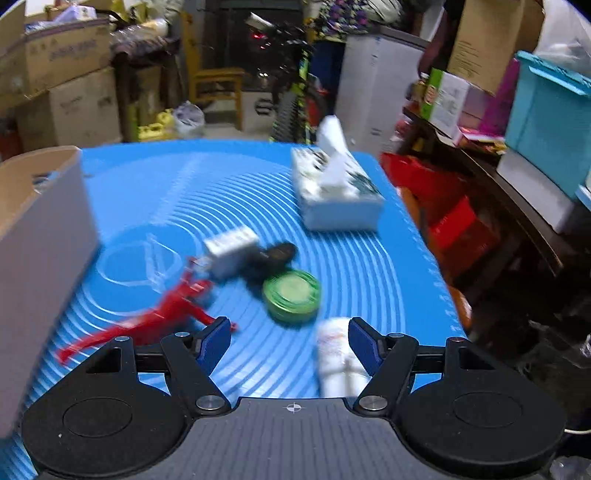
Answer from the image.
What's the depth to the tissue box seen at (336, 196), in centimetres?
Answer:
29.2 cm
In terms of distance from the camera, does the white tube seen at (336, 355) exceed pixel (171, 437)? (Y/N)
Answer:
Y
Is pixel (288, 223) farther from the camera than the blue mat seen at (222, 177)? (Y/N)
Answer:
N
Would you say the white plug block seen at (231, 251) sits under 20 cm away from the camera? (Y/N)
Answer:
N
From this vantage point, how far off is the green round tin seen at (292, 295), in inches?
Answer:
9.1 in
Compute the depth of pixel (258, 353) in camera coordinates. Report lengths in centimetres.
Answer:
20.9 cm
